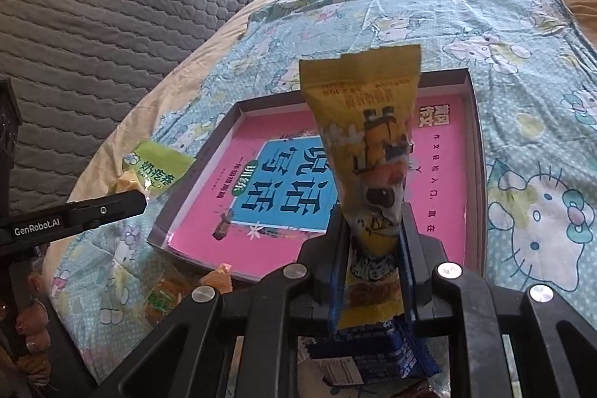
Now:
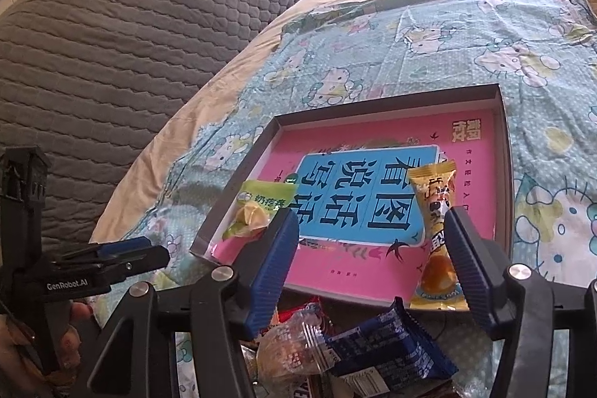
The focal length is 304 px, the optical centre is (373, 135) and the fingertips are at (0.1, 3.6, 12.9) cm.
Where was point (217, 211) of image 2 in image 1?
[175, 199]
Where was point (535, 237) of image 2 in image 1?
[509, 224]
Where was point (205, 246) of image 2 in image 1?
[162, 236]
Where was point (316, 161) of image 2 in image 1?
[277, 148]
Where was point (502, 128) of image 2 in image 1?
[472, 114]
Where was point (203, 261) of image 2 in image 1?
[161, 252]
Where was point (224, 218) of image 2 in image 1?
[182, 207]
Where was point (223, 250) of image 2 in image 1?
[180, 240]
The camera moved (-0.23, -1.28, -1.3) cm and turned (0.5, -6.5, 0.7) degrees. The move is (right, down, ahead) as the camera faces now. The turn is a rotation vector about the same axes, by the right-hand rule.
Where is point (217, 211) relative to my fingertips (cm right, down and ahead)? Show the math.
In image 1: (175, 199)
Lens distortion: too large to triangulate
Estimated depth ≈ 30.9 cm
Right of the camera ≈ -17.9 cm
Down from the camera ≈ 8.7 cm
From the fingertips = (right, down, depth) - fingertips = (-17.9, 8.7, 30.9) - (0.1, 3.6, 12.9) = (-18.0, 5.1, 18.0) cm
Would closing now pinch that exact spot? no
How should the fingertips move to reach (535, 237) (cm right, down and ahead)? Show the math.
In image 1: (509, 224)
Lens distortion: too large to triangulate
Estimated depth ≈ 19.4 cm
Right of the camera ≈ 12.1 cm
Down from the camera ≈ 7.7 cm
From the fingertips = (right, down, depth) - fingertips = (12.1, 7.7, 19.4) - (0.1, 3.6, 12.9) = (12.0, 4.1, 6.5) cm
Would closing now pinch that exact spot? no
